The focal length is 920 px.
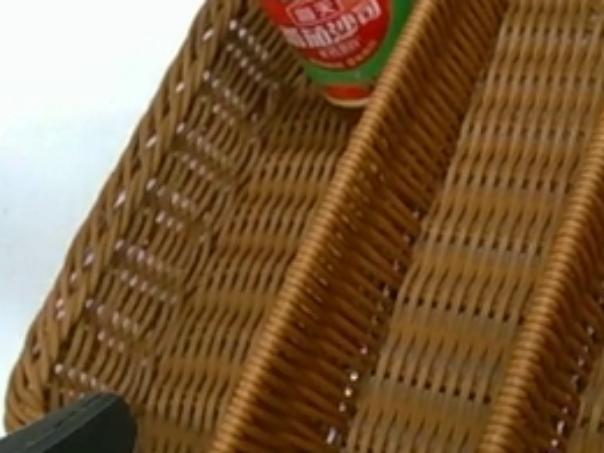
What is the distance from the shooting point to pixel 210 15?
39.6 cm

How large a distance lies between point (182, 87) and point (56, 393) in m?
0.131

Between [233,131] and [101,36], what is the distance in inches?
6.79

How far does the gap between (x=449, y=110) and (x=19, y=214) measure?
0.247 m

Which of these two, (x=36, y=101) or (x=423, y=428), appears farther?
(x=36, y=101)

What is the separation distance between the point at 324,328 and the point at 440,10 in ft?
0.419

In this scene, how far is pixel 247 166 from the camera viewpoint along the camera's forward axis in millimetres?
409

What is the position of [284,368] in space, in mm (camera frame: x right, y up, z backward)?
(-5, -46, -297)

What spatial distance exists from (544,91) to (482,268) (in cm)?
7.9

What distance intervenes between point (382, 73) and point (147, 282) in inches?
4.98

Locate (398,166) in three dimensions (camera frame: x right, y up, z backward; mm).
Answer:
(36, 22, -335)

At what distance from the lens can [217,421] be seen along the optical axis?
0.354 metres

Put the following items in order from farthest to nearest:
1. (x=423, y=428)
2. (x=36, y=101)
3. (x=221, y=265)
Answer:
(x=36, y=101)
(x=221, y=265)
(x=423, y=428)

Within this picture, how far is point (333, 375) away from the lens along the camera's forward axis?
0.317 metres

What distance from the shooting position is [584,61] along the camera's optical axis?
35.6cm

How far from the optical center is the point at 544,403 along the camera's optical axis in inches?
10.15

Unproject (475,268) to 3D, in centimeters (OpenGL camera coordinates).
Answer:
(6.4, -1.5, -33.2)

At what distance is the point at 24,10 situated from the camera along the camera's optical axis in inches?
23.43

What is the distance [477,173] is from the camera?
35.1cm

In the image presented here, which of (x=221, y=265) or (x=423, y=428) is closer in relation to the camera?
(x=423, y=428)

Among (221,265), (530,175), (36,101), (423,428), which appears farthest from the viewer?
(36,101)

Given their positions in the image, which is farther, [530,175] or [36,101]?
[36,101]

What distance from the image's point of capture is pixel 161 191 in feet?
1.236
